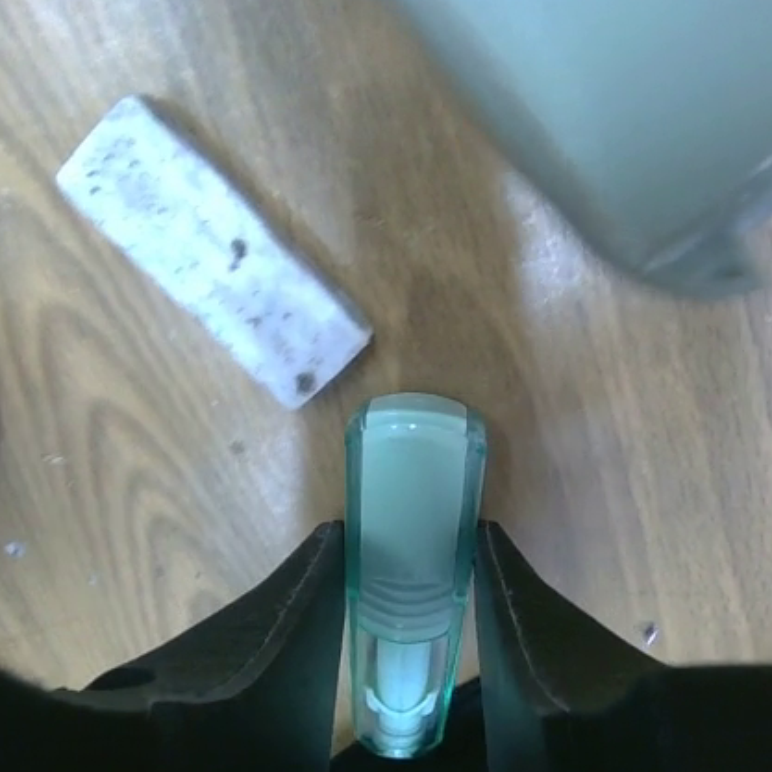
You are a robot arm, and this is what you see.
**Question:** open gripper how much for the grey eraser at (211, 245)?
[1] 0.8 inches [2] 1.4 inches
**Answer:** 1

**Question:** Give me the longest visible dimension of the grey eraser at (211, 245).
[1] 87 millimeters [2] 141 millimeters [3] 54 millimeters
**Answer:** 3

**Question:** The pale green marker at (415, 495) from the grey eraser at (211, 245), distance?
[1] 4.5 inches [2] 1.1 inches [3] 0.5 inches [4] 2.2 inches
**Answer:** 4

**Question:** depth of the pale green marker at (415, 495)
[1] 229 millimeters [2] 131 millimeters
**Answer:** 2

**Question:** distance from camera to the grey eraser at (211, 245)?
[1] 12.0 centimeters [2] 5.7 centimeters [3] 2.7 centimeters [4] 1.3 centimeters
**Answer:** 1

